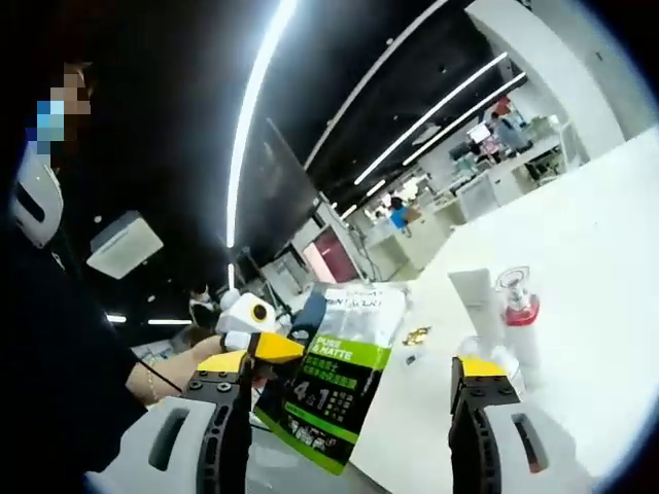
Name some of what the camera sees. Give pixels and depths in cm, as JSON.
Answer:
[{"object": "flat product pouch", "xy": [335, 381], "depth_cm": 12.9}]

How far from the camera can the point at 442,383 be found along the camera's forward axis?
29.0 centimetres

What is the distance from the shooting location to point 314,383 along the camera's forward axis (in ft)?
0.448

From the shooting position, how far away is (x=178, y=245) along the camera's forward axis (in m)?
2.979

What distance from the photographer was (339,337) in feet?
0.498

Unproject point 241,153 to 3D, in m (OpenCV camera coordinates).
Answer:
(-1.152, -1.172, 2.089)

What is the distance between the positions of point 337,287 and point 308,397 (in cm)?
9.5

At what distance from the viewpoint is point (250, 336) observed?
0.635ft

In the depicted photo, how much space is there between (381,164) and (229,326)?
18.401ft

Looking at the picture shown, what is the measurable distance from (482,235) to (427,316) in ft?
1.583

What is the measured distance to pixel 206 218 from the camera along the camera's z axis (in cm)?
299.4

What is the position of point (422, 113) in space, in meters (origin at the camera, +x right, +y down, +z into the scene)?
(1.782, -3.166, 3.816)

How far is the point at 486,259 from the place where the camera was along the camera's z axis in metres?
0.566

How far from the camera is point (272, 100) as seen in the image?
1.970 meters

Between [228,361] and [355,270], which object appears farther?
[355,270]

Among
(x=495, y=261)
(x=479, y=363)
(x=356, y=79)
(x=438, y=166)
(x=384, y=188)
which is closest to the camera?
(x=479, y=363)

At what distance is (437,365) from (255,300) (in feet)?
1.096
